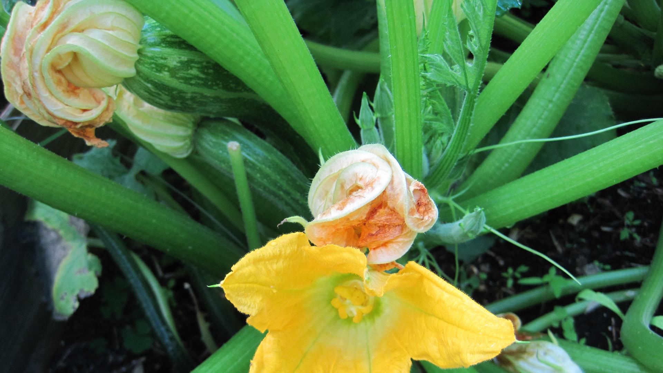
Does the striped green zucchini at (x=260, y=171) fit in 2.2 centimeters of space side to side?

No.

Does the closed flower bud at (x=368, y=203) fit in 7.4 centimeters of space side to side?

Yes.

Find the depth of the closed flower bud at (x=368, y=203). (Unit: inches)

Approx. 14.6 inches.

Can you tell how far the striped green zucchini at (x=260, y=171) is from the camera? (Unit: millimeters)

Approx. 514 millimeters.

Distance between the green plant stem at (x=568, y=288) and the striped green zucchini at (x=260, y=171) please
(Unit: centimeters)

Approx. 21.8 centimeters.

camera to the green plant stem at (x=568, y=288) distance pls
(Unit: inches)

Approx. 22.4 inches.

